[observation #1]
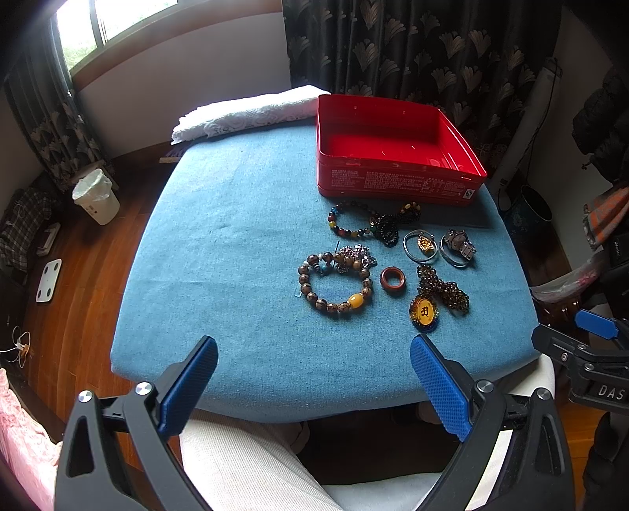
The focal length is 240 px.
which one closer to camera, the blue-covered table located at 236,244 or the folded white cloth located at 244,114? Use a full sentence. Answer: Weighing the blue-covered table located at 236,244 against the folded white cloth located at 244,114 for camera distance, the nearer is the blue-covered table.
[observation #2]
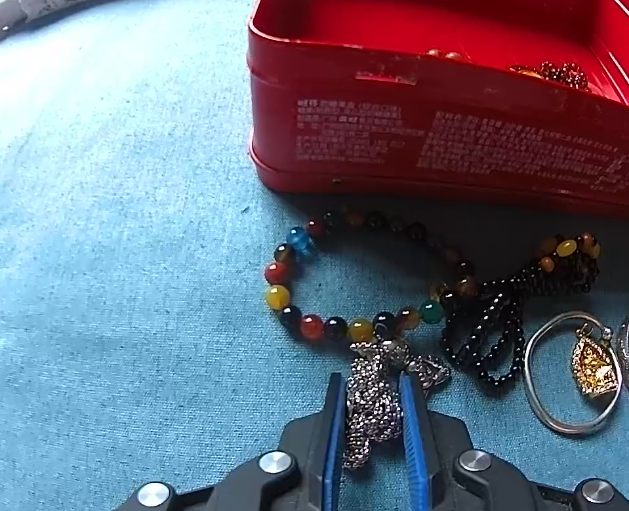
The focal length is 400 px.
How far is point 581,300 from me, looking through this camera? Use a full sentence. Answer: Measured from the camera, point 581,300 is 140 millimetres away.
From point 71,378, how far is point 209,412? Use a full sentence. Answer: The straight-line distance between point 71,378 and point 209,412 is 55 millimetres.
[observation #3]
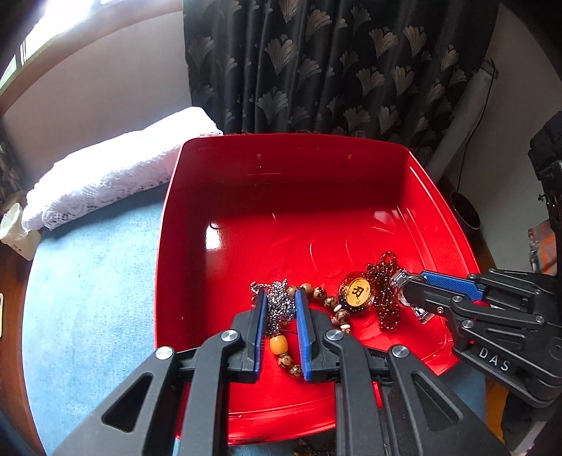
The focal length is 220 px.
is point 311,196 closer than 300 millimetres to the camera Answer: Yes.
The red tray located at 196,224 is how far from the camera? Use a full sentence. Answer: The z-distance from the camera to the red tray located at 196,224 is 195 millimetres.
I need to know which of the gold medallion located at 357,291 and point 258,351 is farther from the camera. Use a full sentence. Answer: In terms of distance to the camera, between the gold medallion located at 357,291 and point 258,351 the larger belongs to the gold medallion located at 357,291.
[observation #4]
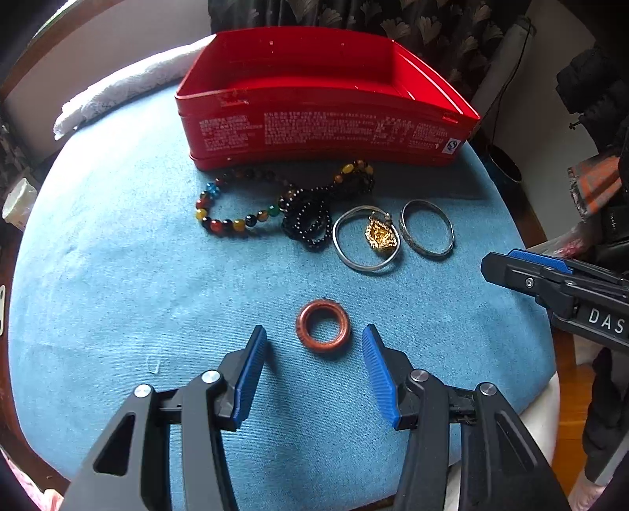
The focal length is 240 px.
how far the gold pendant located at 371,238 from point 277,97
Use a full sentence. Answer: distance from the gold pendant located at 371,238 to point 277,97 is roughly 110 millimetres
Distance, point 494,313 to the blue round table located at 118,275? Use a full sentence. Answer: The distance separating point 494,313 and the blue round table located at 118,275 is roughly 277 millimetres.
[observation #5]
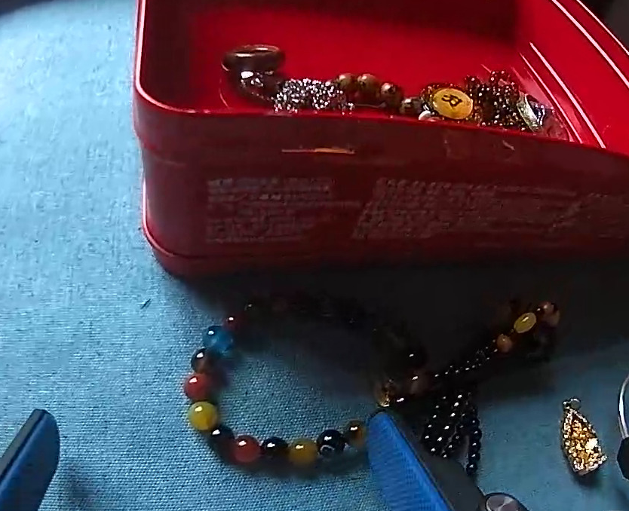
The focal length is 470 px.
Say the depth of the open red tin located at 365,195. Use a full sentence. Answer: Seen from the camera, the open red tin located at 365,195 lies at a depth of 124 millimetres.
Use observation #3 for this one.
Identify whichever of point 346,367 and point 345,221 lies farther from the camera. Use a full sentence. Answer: Out of point 346,367 and point 345,221, the one further from the camera is point 345,221.
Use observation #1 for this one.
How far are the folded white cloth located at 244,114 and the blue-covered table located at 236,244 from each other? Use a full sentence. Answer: The distance separating the folded white cloth located at 244,114 and the blue-covered table located at 236,244 is roughly 300 millimetres.
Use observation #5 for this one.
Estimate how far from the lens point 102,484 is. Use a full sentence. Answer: Measured from the camera, point 102,484 is 105 millimetres away.
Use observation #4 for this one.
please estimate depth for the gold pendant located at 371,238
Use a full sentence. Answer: The depth of the gold pendant located at 371,238 is 154 millimetres.
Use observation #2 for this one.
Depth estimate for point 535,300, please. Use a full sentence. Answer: From the look of it, point 535,300 is 139 millimetres from the camera.
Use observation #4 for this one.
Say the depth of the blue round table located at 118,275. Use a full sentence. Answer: From the lens, the blue round table located at 118,275 is about 126 millimetres away.
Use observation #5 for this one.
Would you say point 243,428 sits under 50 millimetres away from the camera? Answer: No.
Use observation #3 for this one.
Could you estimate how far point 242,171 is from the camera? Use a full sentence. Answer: Point 242,171 is at a depth of 215 millimetres.
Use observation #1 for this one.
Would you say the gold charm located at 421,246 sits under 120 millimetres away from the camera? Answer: No.
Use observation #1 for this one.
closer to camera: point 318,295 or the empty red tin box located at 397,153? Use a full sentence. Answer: Comparing point 318,295 with the empty red tin box located at 397,153, the nearer to the camera is point 318,295.
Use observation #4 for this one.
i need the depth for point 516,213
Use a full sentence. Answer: The camera sees point 516,213 at a depth of 833 millimetres.
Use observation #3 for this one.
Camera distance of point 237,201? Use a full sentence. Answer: Seen from the camera, point 237,201 lies at a depth of 221 millimetres.
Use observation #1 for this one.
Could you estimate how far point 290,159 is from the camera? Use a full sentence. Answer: Relative to the camera, point 290,159 sits at a depth of 364 millimetres.
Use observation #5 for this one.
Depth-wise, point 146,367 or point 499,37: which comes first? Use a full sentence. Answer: Checking point 146,367 against point 499,37, the one with less depth is point 146,367.
